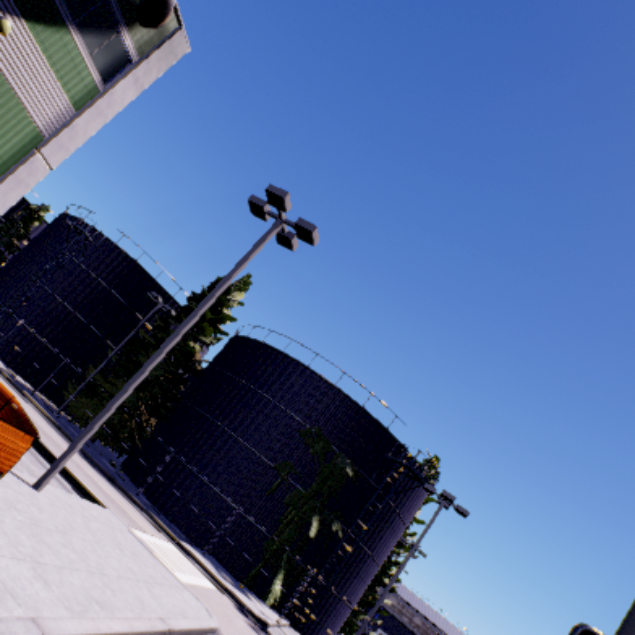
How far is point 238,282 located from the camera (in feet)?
130

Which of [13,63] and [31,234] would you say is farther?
[31,234]

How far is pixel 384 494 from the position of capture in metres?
32.2

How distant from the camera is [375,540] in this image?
32272 mm

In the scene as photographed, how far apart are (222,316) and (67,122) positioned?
20.9m

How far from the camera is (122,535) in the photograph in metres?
14.8

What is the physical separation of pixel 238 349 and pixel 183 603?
23.1m

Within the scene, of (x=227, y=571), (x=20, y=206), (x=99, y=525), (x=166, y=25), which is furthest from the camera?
(x=20, y=206)

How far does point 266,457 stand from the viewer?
3004cm

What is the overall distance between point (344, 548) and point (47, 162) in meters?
25.6

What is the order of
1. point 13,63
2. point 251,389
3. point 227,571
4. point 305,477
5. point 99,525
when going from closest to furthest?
point 99,525 → point 13,63 → point 227,571 → point 305,477 → point 251,389

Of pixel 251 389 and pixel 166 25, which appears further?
pixel 251 389

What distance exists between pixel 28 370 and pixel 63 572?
1253 inches

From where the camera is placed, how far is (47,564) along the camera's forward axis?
323 inches

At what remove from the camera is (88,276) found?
3837 cm

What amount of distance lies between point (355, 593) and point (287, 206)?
27.2m

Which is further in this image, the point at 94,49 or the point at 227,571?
the point at 227,571

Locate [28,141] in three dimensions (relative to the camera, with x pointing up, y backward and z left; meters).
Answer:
(6.00, -16.67, 9.91)

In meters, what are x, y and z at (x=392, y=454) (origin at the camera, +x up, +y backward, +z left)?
(-8.42, -32.44, -4.37)

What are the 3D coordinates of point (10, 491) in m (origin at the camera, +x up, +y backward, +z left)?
(-3.66, -10.04, 6.46)

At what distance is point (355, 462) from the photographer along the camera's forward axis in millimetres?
31193

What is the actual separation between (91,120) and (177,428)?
20477 mm

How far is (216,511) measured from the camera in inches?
1126
